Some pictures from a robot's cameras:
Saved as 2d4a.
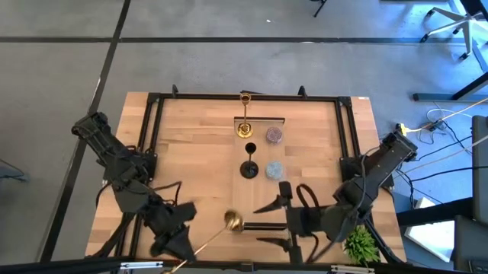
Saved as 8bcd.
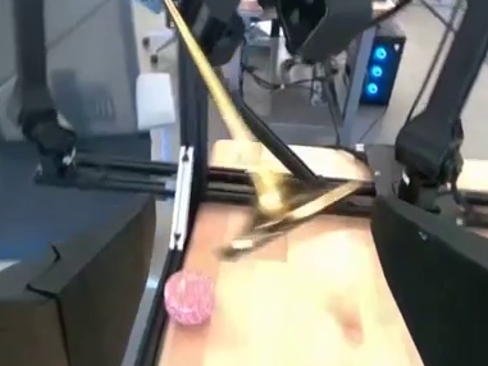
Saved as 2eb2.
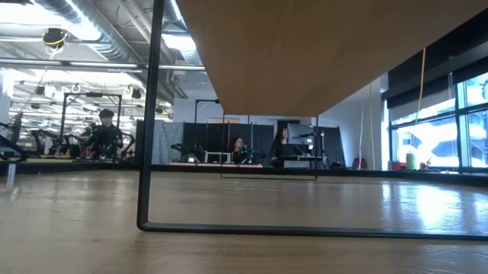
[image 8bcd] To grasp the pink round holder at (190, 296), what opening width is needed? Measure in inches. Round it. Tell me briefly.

The width of the pink round holder at (190, 296) is 2 in.

